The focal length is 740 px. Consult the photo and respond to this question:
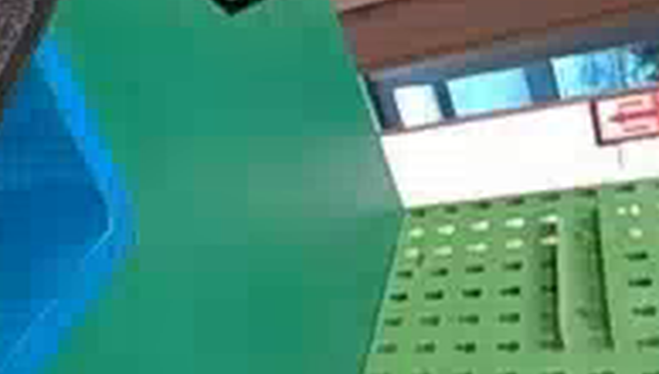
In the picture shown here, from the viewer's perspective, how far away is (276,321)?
777mm

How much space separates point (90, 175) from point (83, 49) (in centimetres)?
20.6

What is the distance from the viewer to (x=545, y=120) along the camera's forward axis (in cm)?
158.0

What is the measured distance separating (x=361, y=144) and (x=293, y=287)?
1.119 feet

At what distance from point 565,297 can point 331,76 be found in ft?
1.338

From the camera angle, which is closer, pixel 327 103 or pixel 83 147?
pixel 83 147

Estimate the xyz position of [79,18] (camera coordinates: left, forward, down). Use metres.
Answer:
(0.192, 0.537, -0.129)

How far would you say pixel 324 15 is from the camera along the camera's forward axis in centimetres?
105.3

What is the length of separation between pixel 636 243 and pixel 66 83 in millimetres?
858

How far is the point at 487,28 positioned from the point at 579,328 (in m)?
1.760

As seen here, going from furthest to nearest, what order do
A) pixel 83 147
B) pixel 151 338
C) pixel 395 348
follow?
pixel 395 348 > pixel 151 338 > pixel 83 147

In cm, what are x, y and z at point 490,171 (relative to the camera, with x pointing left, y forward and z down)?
(-30.3, 148.7, -3.4)

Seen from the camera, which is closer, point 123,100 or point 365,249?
point 123,100

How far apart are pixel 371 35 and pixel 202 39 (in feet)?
6.502

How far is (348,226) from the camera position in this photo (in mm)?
1003

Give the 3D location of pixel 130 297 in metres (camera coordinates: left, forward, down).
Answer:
(0.153, 0.557, 0.085)

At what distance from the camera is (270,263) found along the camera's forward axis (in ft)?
2.558

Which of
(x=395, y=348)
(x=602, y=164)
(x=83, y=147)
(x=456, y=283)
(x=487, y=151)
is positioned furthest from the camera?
(x=487, y=151)

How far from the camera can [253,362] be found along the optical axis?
0.720 metres

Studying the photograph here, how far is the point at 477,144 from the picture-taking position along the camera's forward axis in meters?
1.584

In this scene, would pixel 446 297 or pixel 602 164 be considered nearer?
pixel 446 297

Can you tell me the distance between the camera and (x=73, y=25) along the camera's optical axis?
1.737 ft

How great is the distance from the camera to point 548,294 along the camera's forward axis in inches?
39.35
